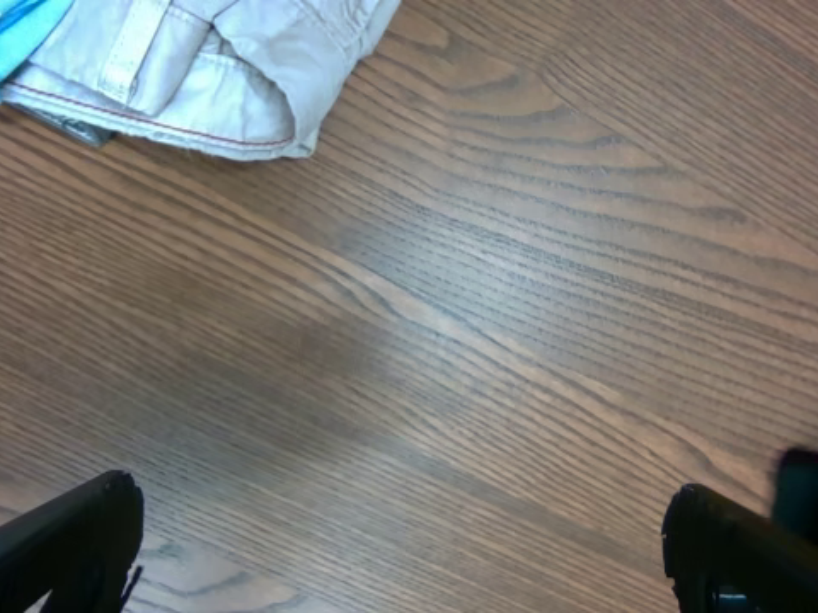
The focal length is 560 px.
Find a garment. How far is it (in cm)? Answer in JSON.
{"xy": [210, 75], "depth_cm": 21.2}
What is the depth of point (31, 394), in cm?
25.7
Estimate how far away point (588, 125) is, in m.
0.286
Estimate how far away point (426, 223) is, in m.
0.277
